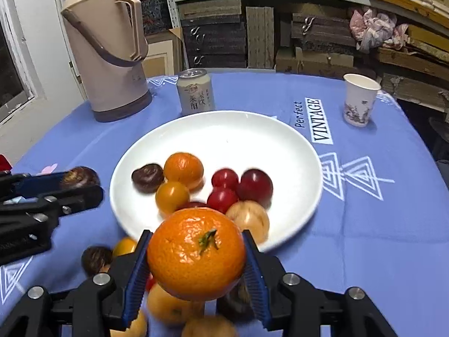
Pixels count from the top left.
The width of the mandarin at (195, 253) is 0.044 m.
